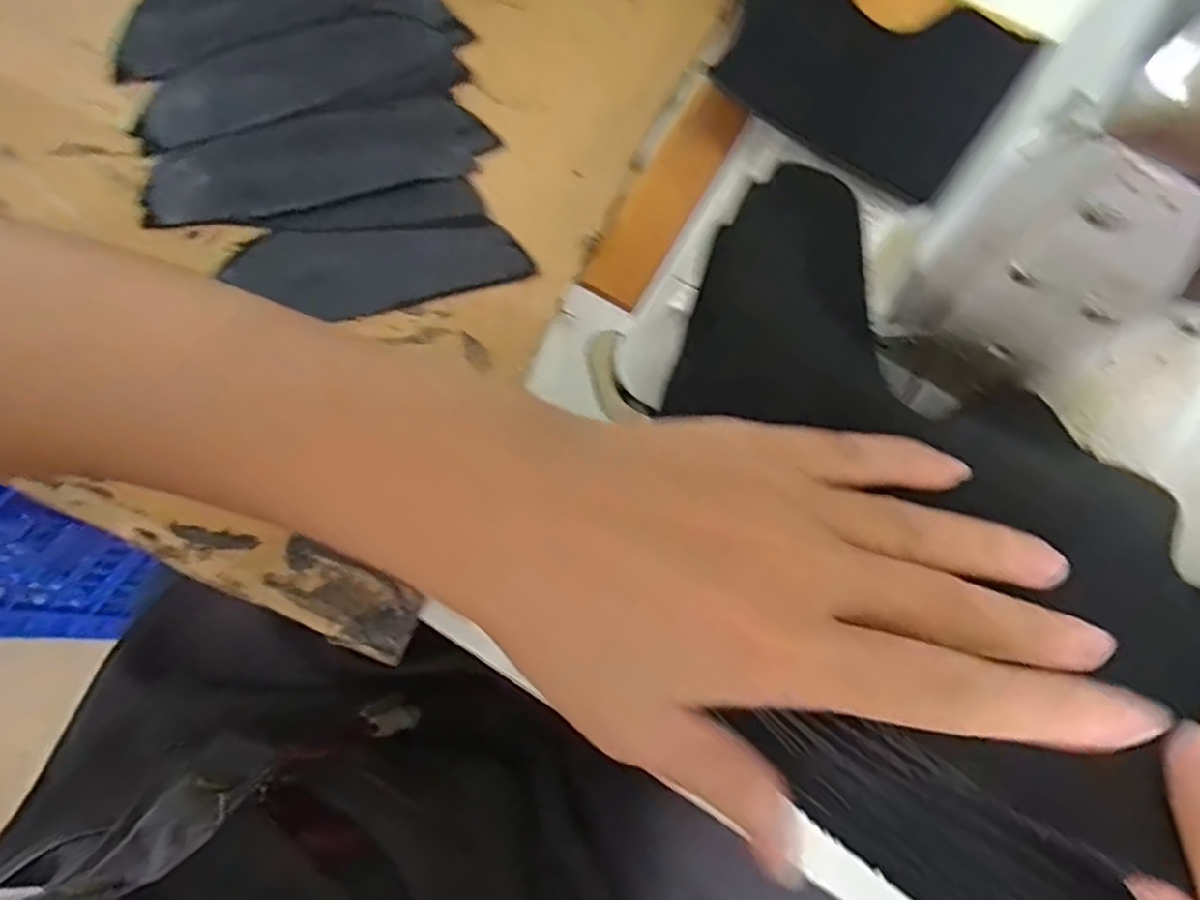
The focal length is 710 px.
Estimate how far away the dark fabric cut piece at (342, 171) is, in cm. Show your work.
Endpoints: (143, 208), (488, 130)
Physical size ≈ 15.6 cm
Size in the image = sqrt((488 - 143)^2 + (208 - 130)^2) = 354 px
Depth = focal length * physical size / size in the image = 710 * 15.6 / 354 = 31.3 cm
